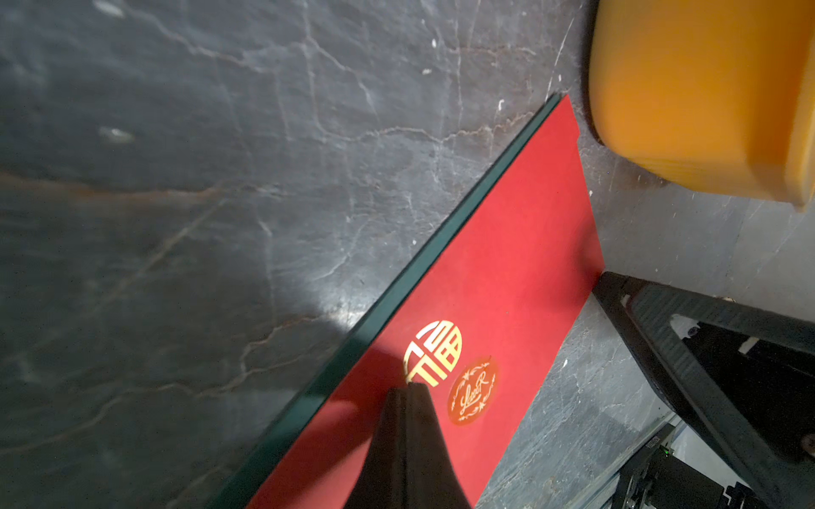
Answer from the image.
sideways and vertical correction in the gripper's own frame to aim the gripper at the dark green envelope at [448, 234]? Go 1.4 cm right and 4.7 cm up.
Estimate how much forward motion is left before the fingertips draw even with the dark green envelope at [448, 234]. Estimated 2.6 cm.
